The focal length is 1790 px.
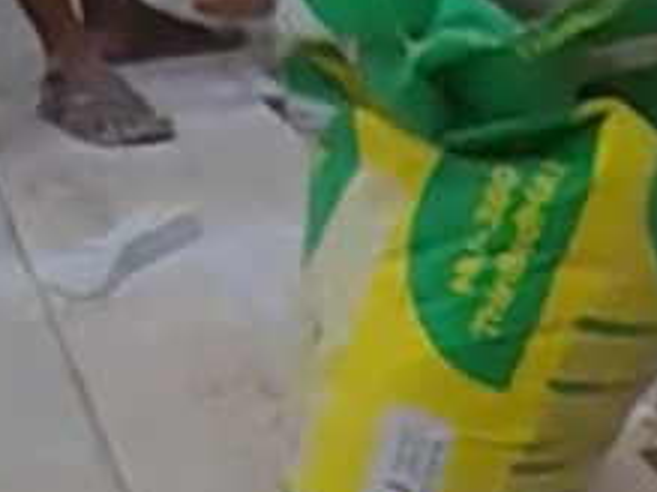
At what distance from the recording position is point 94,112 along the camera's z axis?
7.765 feet

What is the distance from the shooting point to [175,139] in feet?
7.597

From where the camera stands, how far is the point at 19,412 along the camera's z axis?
5.199 feet

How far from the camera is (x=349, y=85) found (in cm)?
119.1

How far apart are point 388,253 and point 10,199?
120.7 centimetres

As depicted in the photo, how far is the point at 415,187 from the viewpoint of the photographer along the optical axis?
113.8 cm

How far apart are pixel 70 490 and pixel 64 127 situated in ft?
3.102

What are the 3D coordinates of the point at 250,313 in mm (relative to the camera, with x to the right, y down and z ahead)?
(-81, 70, 1855)

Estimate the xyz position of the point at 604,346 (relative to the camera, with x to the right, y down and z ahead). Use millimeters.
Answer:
(172, 63, 1152)

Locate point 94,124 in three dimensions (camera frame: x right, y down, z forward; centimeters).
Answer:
(-30.9, -16.0, 235.2)

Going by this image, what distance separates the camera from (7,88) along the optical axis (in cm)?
232.5

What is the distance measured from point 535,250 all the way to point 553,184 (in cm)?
4.2

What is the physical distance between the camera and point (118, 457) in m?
1.505

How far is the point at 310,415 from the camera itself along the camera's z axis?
121.6cm

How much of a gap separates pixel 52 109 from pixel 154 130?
20.6cm

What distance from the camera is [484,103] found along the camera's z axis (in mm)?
1108

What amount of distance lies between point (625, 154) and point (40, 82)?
1.399m

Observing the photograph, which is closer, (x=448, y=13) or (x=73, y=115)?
(x=448, y=13)

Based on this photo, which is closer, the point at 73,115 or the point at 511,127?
the point at 511,127

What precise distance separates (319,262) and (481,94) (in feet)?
0.557

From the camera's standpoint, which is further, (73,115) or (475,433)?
(73,115)
